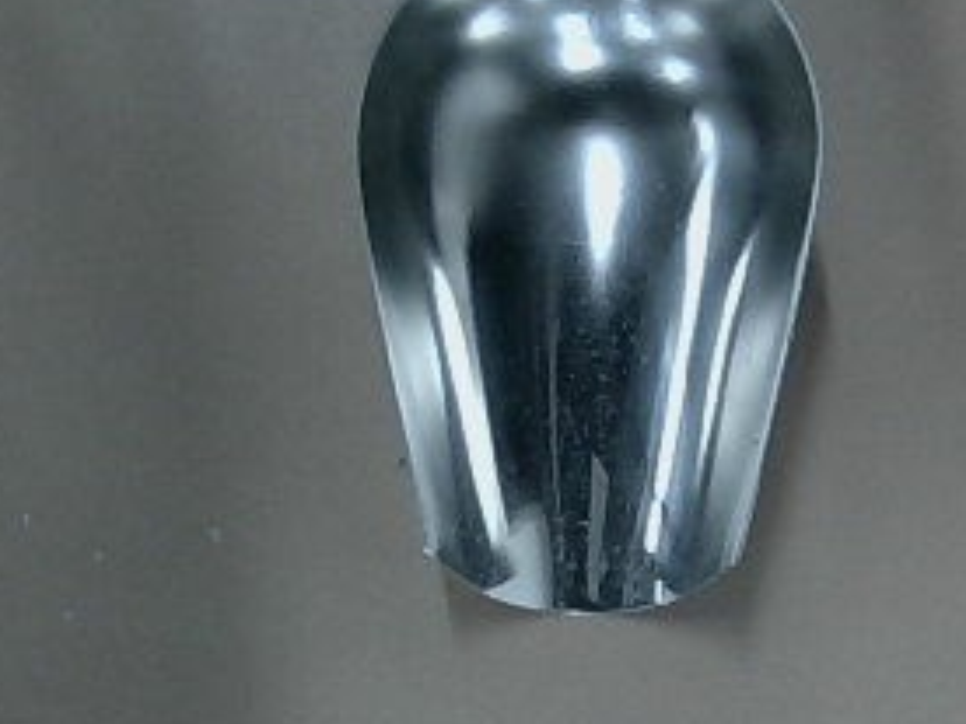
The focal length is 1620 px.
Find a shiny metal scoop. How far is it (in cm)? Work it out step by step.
Position in the image: (586, 124)
Opposite edges: (362, 171), (817, 171)
Apparent size = 817 - 362 = 455 px
True size ≈ 9.4 cm
Distance = focal length × true size / apparent size = 1620 × 9.4 / 455 = 33.5 cm
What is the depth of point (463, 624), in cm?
37.0
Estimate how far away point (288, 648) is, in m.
0.37
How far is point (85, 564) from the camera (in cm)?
36.9
